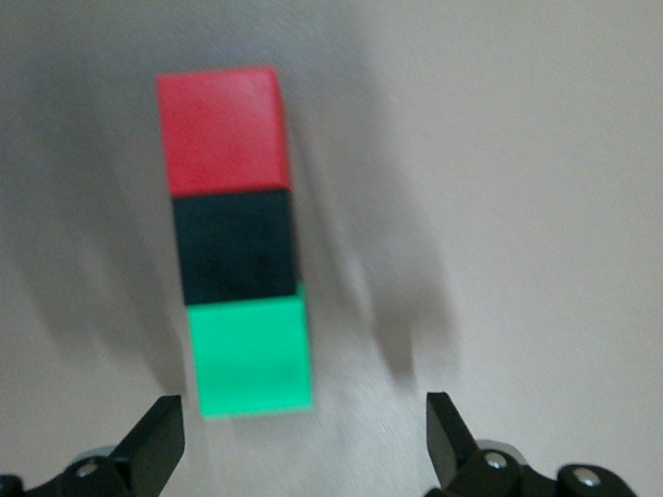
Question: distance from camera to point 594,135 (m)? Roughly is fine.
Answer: 0.16 m

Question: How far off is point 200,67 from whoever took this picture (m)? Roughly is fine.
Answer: 0.15 m

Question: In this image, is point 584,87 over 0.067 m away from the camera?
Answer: yes

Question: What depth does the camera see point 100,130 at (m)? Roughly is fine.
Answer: 0.15 m

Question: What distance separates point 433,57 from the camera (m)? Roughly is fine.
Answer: 0.16 m

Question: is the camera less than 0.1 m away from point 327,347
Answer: no

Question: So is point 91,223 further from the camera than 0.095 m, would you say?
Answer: yes

